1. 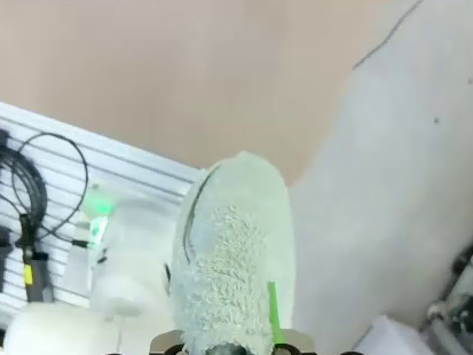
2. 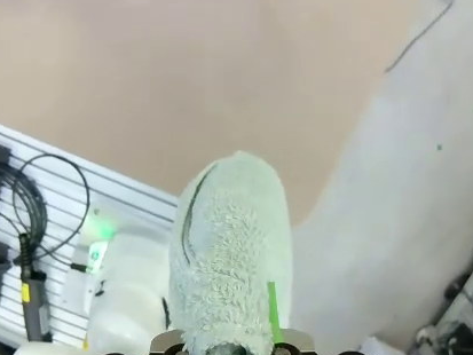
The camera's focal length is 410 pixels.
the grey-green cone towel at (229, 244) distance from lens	0.132 m
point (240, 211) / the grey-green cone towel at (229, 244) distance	0.017 m
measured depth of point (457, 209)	1.649 m
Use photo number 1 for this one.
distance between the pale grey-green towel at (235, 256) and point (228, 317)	0.023 m
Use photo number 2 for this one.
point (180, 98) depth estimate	0.523 m
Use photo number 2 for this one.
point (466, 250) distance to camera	1.727 m
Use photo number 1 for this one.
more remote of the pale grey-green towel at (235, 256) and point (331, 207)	point (331, 207)
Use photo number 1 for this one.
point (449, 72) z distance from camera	1.496 m
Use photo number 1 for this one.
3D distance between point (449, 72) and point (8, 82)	1.566 m
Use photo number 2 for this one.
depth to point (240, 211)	0.145 m
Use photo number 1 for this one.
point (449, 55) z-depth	1.475 m
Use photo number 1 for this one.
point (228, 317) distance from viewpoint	0.105 m
